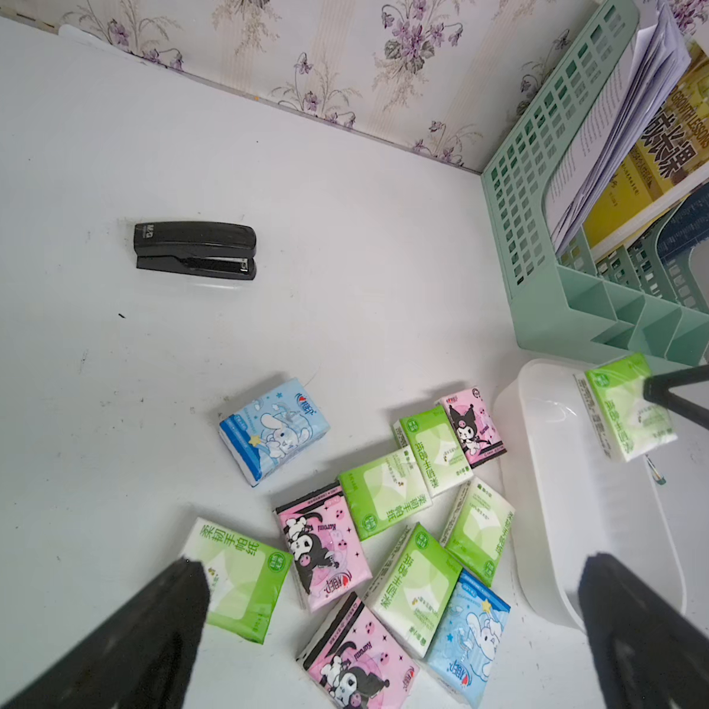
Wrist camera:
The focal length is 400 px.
Input: When passing the light green pack located at 476,530 over to the blue pack located at 275,426, does the object travel leftward in the photo? Return JSON.
Output: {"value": "yes"}
Input: Is a right pan the correct fix for the box located at 247,567 being off-centre? Return JSON.
Output: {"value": "no"}
Input: Cropping in from just one edge, from which edge, top or bottom, would the black stapler survive longer than the blue pack located at 275,426? Return JSON.
Output: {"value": "bottom"}
Input: Sweeping across the image from its right edge, which of the black stapler or the light green pack located at 476,530 would the gripper draw level with first? Return JSON.
Output: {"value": "the light green pack"}
Input: If x were measured rightward from the left edge, which of the box located at 247,567 and the image centre would have the higher x, the centre or the object? Return JSON.
Output: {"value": "the centre"}
